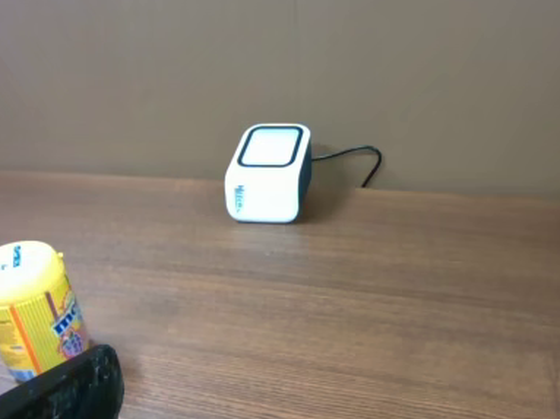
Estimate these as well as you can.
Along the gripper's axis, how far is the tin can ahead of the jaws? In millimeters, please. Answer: 190 mm
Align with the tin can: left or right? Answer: left
